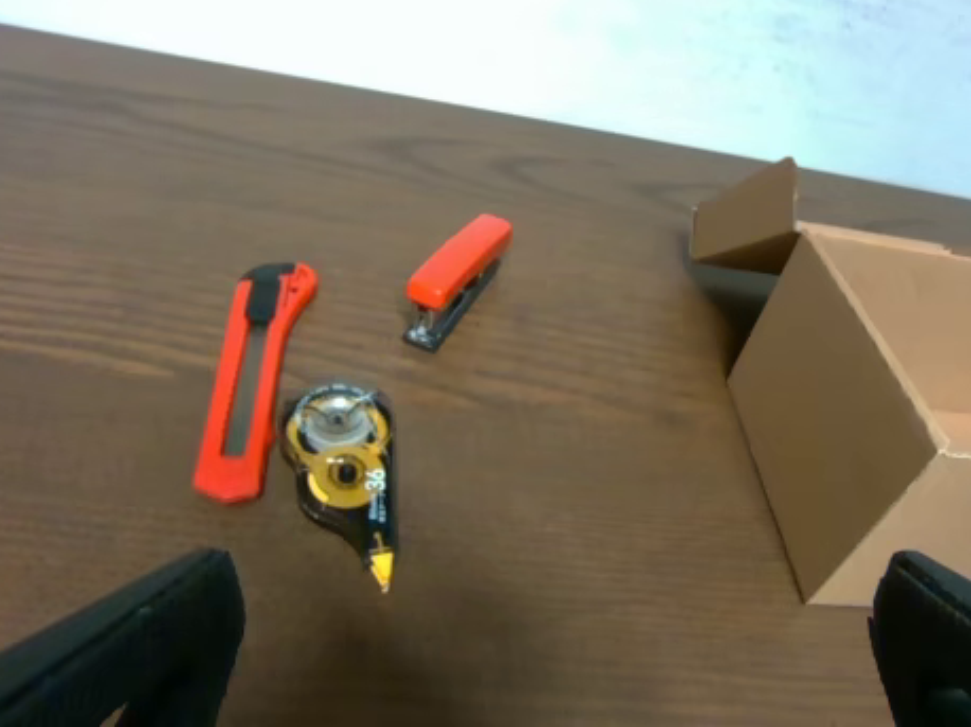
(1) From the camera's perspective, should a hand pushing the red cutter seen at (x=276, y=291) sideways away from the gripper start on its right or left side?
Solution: Right.
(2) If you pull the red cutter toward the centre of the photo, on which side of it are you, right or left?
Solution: Right.
